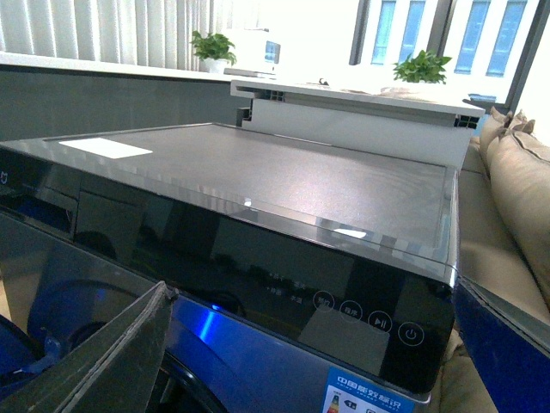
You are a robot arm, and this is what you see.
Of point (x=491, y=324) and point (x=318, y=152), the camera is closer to point (x=491, y=324).
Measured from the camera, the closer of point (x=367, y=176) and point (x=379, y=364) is point (x=379, y=364).
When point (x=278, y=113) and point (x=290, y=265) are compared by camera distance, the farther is point (x=278, y=113).
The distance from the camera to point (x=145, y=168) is 449 mm.
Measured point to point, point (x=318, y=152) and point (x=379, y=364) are 501 mm apart.
